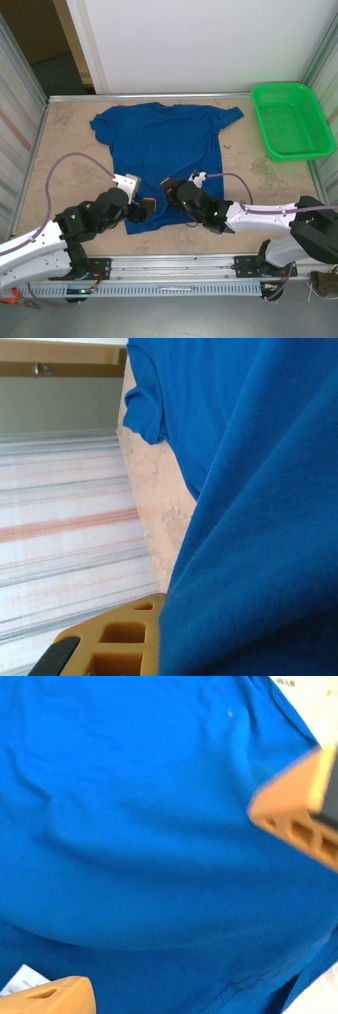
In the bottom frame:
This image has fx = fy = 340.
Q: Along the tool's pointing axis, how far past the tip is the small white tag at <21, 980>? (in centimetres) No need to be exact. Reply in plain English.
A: Looks like 9 centimetres.
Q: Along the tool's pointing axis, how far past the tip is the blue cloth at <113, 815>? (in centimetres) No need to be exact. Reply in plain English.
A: Looks like 20 centimetres.
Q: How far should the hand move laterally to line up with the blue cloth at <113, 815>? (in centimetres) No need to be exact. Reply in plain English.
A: Around 9 centimetres left.
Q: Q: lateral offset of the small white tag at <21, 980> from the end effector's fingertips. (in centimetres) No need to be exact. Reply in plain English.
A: About 13 centimetres left.
